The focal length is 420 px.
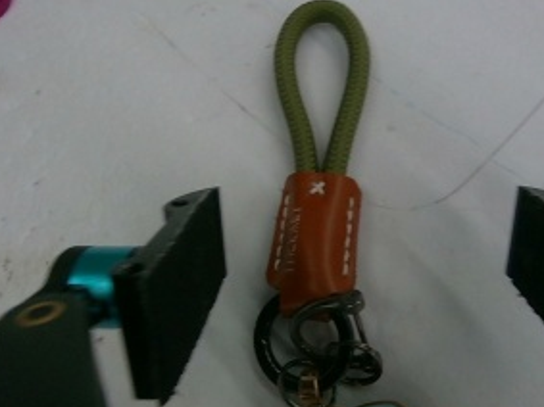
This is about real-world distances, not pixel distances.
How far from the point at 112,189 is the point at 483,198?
0.12 meters

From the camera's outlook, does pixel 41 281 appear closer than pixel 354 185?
No

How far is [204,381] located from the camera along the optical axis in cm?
11.9

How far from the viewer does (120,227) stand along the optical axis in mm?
139

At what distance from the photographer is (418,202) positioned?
0.397 ft

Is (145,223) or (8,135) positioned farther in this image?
(8,135)

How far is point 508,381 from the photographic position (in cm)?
10.2

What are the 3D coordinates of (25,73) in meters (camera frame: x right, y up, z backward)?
(-0.091, 0.048, -0.166)

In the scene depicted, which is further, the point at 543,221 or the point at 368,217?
the point at 368,217

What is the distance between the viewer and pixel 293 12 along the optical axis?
143mm

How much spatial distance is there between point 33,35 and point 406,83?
0.14m

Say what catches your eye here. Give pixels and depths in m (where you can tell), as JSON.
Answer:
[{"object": "brown leather sleeve", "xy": [318, 235], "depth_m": 0.111}, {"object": "dark metal rings", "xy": [320, 342]}]

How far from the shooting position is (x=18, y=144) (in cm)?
15.7

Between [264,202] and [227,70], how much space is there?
52mm

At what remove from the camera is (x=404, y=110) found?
130 mm

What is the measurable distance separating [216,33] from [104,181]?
0.215 ft

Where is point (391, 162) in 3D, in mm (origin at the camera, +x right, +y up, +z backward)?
(37, 13, -126)

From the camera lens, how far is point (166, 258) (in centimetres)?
7.3
